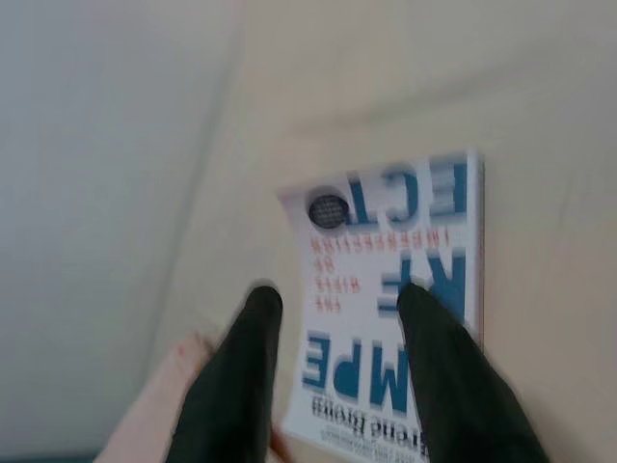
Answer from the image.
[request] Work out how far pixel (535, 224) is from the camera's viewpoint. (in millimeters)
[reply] 188 mm from the camera.
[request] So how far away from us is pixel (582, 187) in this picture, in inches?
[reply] Close to 6.9 in.
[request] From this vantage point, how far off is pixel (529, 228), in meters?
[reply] 0.190 m.
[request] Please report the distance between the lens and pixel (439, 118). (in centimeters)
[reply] Roughly 26.1 cm from the viewpoint.
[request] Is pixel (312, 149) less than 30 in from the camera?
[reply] yes
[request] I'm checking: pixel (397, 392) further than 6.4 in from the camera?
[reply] yes
